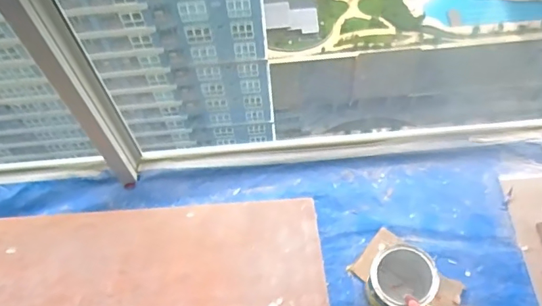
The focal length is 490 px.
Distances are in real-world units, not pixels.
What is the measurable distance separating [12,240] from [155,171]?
454 mm

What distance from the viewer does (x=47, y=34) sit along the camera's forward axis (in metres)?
1.068

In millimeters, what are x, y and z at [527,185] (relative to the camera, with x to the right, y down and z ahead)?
(793, 100, 1505)

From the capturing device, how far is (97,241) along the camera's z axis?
1.418 meters

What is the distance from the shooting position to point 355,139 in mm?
1654

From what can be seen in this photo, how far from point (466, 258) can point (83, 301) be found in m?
1.108

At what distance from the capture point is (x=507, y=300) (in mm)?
1352

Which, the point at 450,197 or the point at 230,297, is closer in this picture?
the point at 230,297

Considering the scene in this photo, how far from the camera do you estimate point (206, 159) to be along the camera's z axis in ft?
5.181

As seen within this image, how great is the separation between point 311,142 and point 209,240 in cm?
48.9

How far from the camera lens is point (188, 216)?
1493 millimetres

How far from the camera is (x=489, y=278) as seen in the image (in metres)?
1.379

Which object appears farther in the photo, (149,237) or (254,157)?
(254,157)

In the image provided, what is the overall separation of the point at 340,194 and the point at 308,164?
14.4cm

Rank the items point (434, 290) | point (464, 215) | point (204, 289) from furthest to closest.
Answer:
point (464, 215) > point (204, 289) > point (434, 290)

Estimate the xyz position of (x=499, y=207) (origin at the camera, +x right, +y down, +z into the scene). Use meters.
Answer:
(0.701, 0.168, 1.488)

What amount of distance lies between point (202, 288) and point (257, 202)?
31.5 centimetres

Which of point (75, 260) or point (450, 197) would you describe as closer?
point (75, 260)

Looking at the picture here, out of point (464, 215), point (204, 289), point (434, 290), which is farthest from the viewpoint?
point (464, 215)

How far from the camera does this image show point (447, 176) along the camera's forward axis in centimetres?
154.2

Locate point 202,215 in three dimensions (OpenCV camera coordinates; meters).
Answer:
(-0.210, 0.192, 1.492)

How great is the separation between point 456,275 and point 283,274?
501 millimetres

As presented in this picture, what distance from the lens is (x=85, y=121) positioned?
129.7cm
